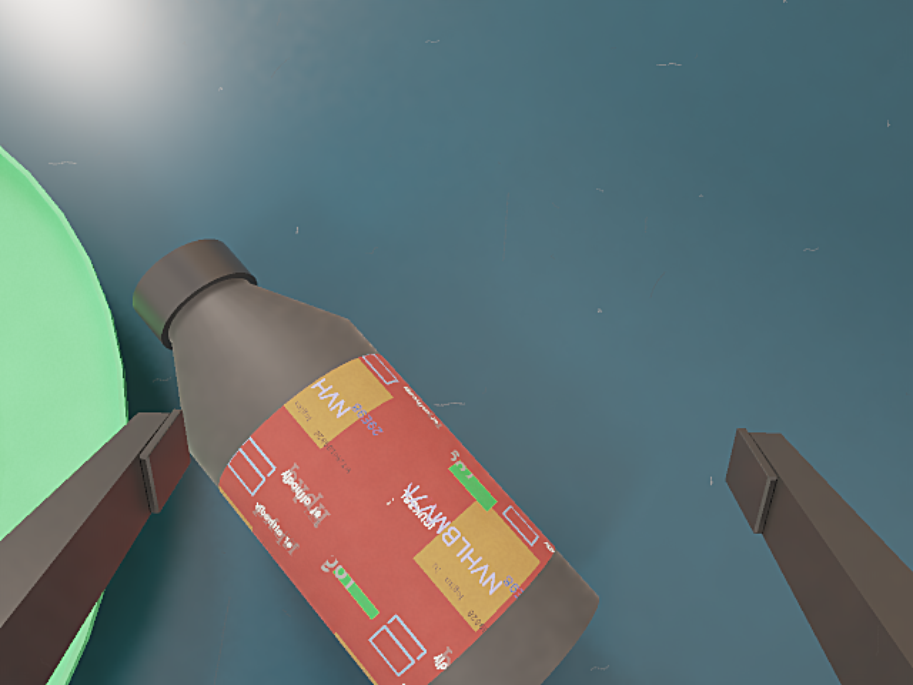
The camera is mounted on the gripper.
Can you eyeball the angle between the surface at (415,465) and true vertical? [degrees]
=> 63°
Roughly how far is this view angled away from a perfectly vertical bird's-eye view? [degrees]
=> 19°
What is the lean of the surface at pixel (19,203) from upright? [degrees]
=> 55°
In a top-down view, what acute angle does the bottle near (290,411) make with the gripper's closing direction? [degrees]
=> 46°
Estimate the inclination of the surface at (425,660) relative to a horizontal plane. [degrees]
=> 28°
